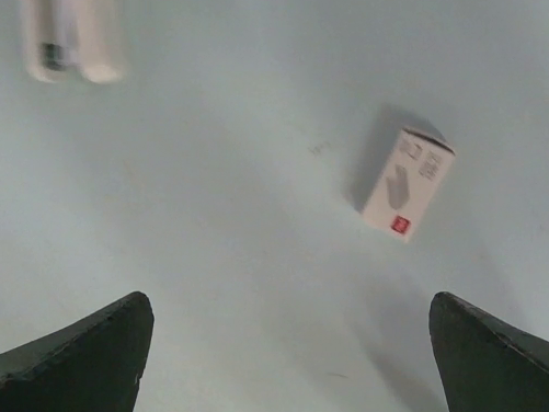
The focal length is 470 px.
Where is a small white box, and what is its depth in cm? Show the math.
Location: (421, 159)
Endpoints: (386, 230), (431, 137)
Apparent size = √((431 - 386)² + (230 - 137)²) = 103 px
Actual size ≈ 5.5 cm
Distance from the camera = focal length × actual size / apparent size = 470 × 5.5 / 103 = 25.1 cm
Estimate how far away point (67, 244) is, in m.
0.327
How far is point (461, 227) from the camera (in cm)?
27.2
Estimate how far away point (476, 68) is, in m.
0.249
